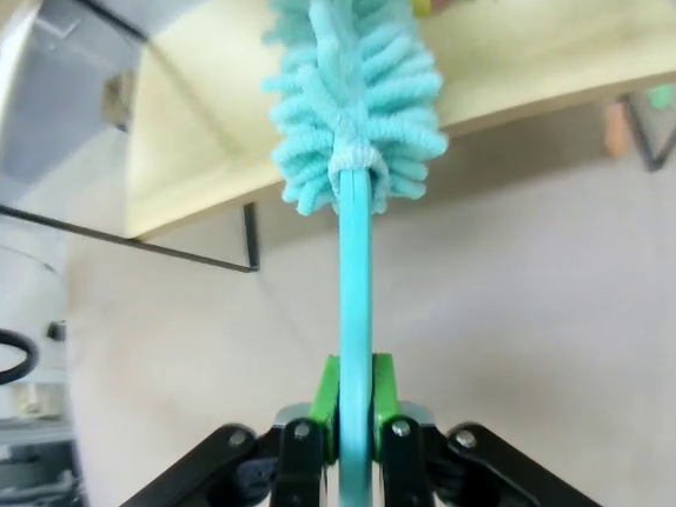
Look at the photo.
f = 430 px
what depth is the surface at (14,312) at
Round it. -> 223 cm.
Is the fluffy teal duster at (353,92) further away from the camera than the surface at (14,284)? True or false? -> False.
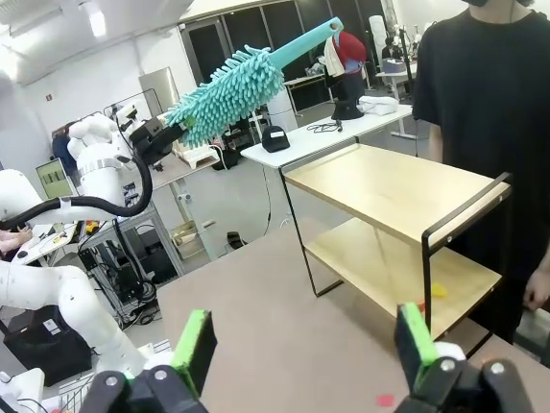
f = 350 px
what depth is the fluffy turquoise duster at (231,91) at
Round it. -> 64 cm.
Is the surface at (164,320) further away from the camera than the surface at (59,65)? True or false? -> False.
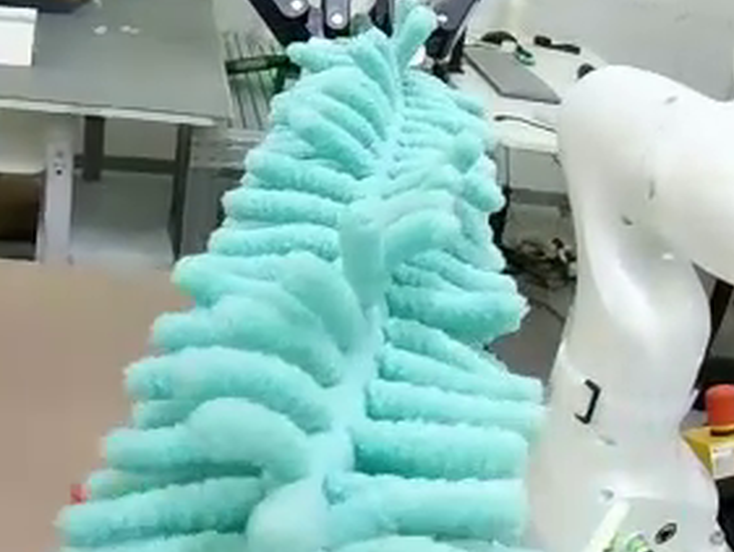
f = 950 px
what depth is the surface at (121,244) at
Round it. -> 190 cm.
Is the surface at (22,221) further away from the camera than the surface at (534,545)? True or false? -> True.
